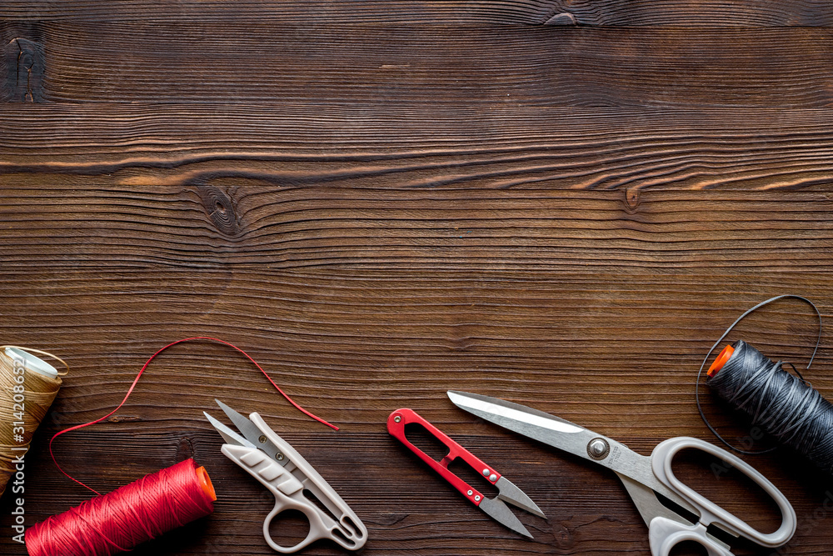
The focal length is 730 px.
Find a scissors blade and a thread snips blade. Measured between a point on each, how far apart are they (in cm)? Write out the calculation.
Scissors blade: pixel (565, 438), depth ≈ 42.6 cm
Thread snips blade: pixel (246, 433), depth ≈ 42.4 cm
Offset in the image plane ≈ 18.6 cm
Depth offset = 42.6 − 42.4 = 0.2 cm
Straight-line distance = √(offset in the image plane² + depth offset²) = √(18.6² + 0.2²) = 18.6 cm
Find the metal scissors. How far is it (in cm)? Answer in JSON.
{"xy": [476, 464], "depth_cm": 42.5}
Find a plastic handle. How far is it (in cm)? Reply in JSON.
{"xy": [714, 509], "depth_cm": 41.6}
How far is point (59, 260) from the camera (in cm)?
43.9
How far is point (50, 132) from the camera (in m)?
0.445
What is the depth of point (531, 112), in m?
0.450
